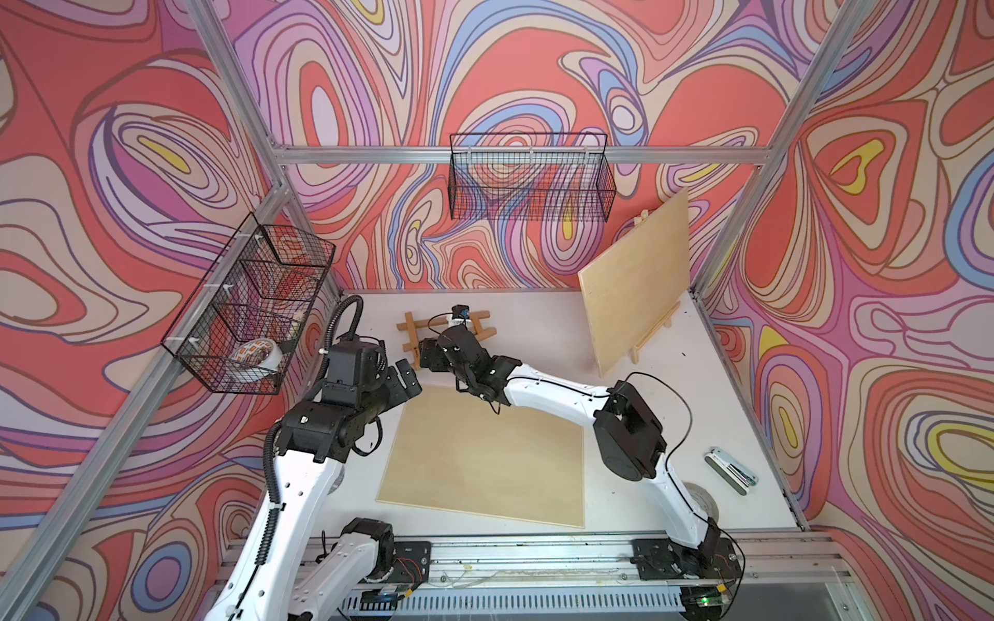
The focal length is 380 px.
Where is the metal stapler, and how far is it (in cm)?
(731, 470), 84.1 cm
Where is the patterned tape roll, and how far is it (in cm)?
(266, 353), 72.8 cm
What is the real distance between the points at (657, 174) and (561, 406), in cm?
72.0
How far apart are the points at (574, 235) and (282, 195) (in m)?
0.78
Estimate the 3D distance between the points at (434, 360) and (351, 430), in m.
0.33
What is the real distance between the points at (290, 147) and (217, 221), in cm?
27.1
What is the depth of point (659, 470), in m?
0.58
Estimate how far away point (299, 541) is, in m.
0.41
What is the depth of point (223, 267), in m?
0.75
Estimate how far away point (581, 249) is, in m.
1.15
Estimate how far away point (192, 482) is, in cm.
68.9
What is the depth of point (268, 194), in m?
0.91
